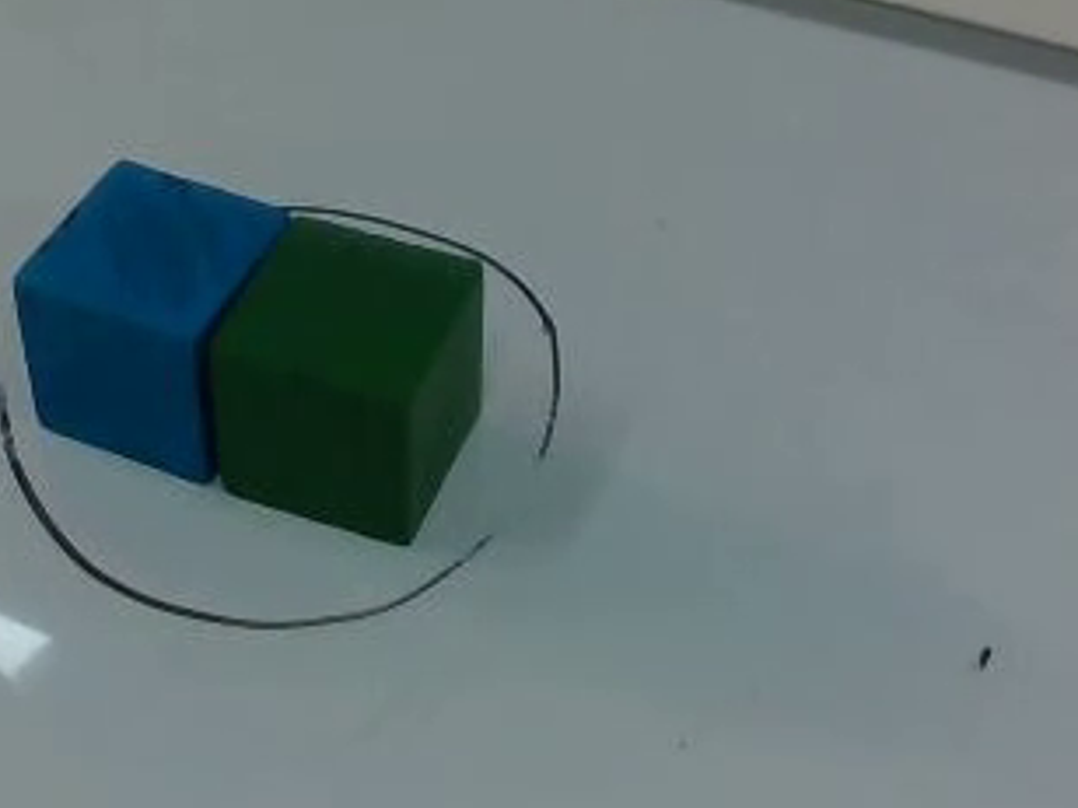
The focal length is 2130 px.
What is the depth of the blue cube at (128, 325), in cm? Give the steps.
Physical size: about 6.6 cm
Endpoints: (95, 441), (172, 175)
Size in the image = sqrt((172 - 95)^2 + (441 - 175)^2) = 277 px
Distance from the camera = focal length * physical size / size in the image = 2130 * 6.6 / 277 = 50.8 cm
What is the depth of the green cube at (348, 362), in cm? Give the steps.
Physical size: about 6.6 cm
Endpoints: (308, 516), (382, 238)
Size in the image = sqrt((382 - 308)^2 + (516 - 238)^2) = 288 px
Distance from the camera = focal length * physical size / size in the image = 2130 * 6.6 / 288 = 48.8 cm
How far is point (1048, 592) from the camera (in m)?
0.479
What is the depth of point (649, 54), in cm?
61.5
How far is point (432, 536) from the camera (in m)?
0.500
